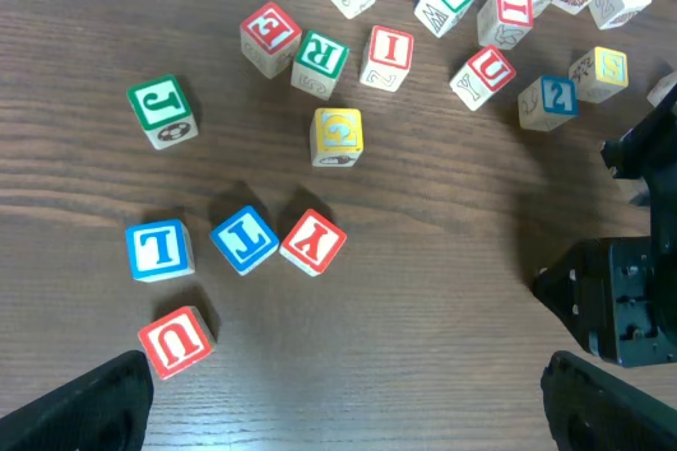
**Question:** From the camera's view, to catch the blue block @ [245, 240] before it topples sideways into the yellow block @ [611, 59], put the support on its right or left side?
**Answer:** right

**Question:** Measuring sideways from the yellow block @ [611, 59], which edge of the frame, right or left, could a ruler reach only in the longest distance?
**Answer:** left

